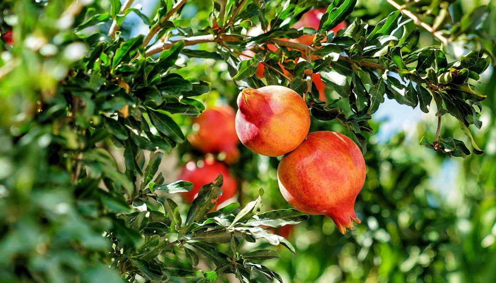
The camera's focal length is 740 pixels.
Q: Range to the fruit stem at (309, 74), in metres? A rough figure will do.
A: about 0.73 metres
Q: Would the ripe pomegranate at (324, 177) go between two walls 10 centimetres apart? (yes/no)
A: yes
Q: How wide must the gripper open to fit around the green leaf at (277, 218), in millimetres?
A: about 15 millimetres
